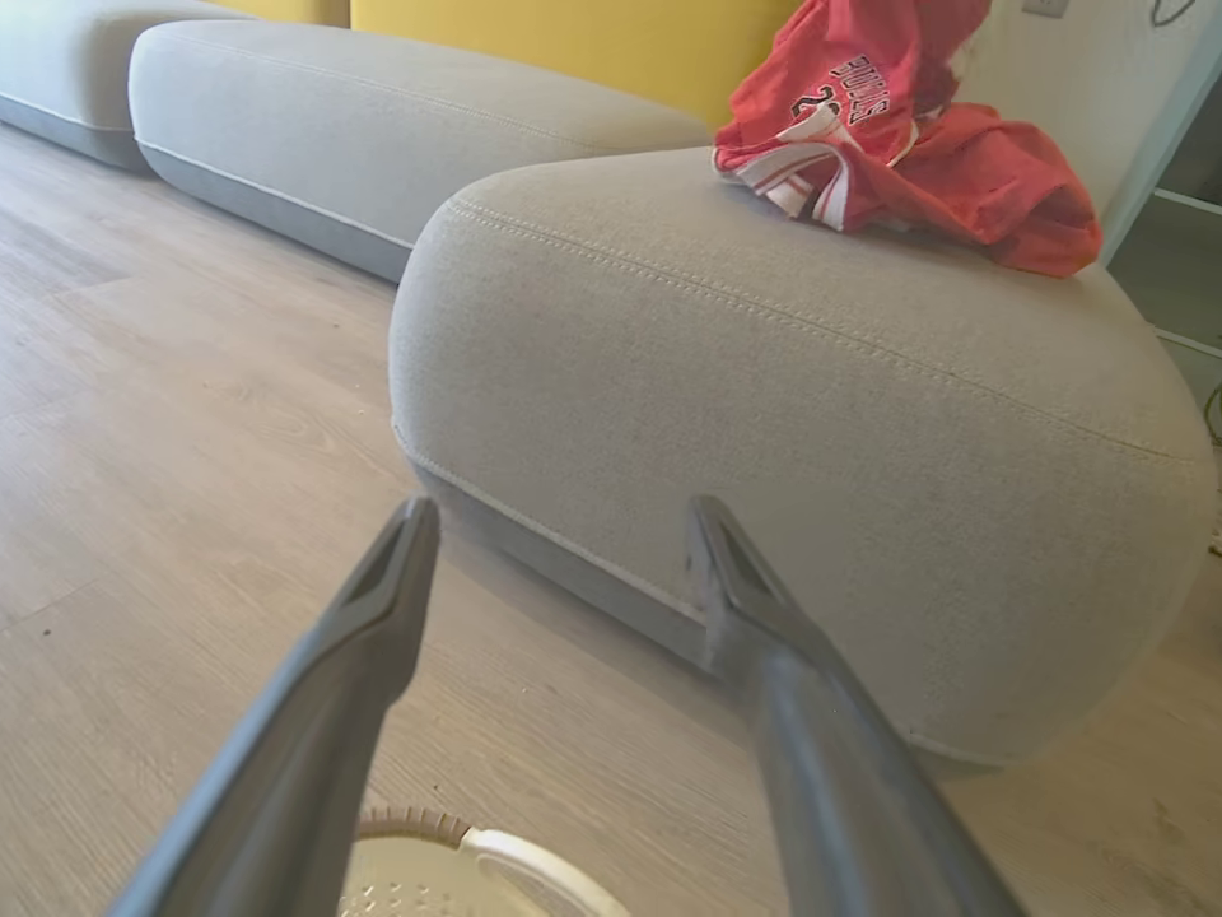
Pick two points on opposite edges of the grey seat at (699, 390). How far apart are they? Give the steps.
True size: about 53.8 cm
Edges: (404, 279), (1195, 577)
Apparent size = sqrt((1195 - 404)^2 + (577 - 279)^2) = 845 px
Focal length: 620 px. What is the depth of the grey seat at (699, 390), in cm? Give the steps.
Depth = focal length * true size / apparent size = 620 * 53.8 / 845 = 39.5 cm
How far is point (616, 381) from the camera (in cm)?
41.7
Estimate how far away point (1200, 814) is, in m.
0.516
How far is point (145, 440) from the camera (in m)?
0.692
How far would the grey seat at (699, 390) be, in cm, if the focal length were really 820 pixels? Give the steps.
Depth = focal length * true size / apparent size = 820 * 53.8 / 845 = 52.2 cm
